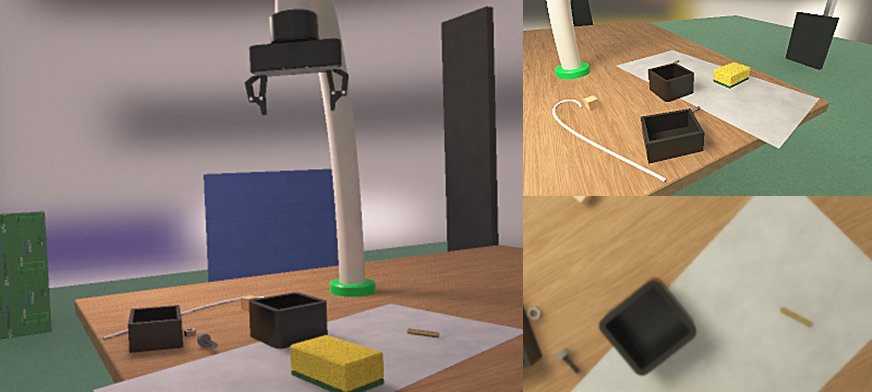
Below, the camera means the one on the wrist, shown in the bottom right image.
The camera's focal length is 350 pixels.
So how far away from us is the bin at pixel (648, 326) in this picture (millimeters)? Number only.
465
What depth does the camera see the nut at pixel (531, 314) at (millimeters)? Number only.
449
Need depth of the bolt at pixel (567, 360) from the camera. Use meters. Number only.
0.453
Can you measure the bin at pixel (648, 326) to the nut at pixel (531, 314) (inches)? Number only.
6.1
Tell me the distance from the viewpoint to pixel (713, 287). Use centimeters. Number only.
46.8
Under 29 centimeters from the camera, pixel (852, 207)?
nope
